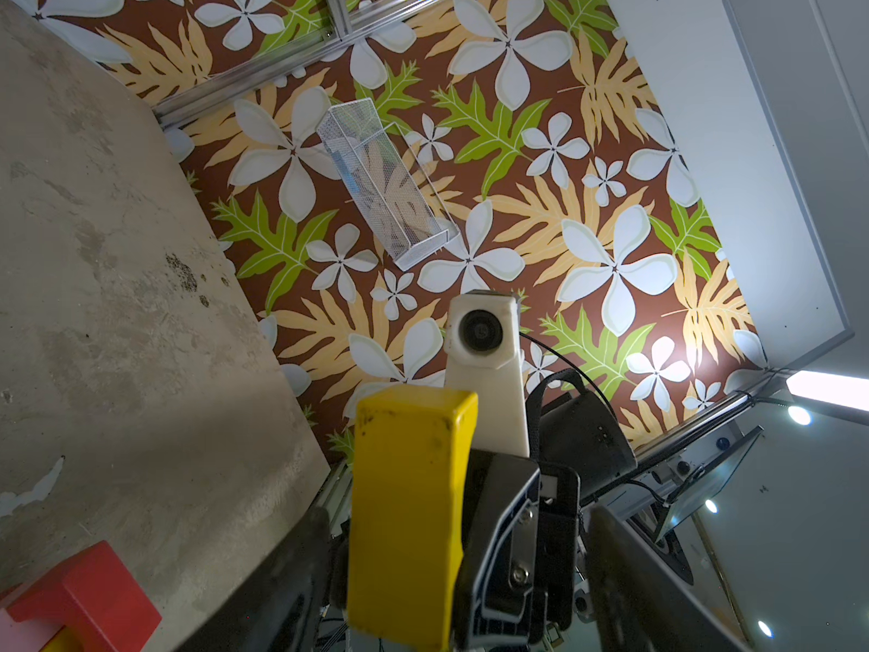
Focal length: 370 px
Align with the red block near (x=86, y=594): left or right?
Left
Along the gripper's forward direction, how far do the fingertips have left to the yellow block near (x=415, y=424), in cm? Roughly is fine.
1 cm
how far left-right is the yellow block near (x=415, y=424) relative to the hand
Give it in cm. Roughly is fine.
Left 1 cm
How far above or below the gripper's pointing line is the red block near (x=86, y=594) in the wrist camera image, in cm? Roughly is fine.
Down 12 cm
